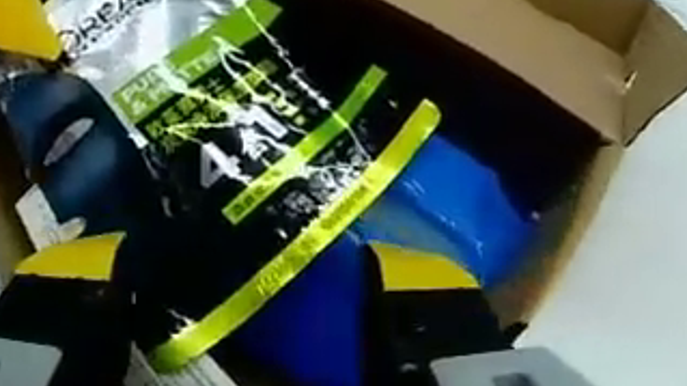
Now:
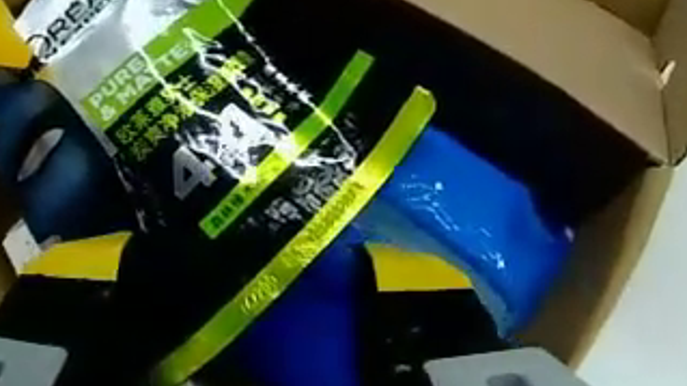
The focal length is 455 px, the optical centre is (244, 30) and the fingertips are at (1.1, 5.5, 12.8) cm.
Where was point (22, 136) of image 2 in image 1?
[51, 123]
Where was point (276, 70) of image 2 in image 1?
[299, 77]
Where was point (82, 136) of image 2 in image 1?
[112, 127]
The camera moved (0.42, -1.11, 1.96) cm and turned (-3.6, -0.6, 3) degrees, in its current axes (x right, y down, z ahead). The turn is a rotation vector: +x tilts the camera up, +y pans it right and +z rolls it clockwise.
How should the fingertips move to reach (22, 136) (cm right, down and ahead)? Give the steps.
Same point in image 1: (51, 123)
Lens distortion: too large to triangulate
Estimated depth ≈ 15.0 cm
Right of the camera ≈ -8.2 cm
Down from the camera ≈ 3.9 cm
Offset = (right, down, depth) − fingertips = (-8.2, 3.9, 15.0) − (1.1, 5.5, 12.8) = (-9.3, -1.6, 2.2) cm
Is that point where the fingertips would close? no
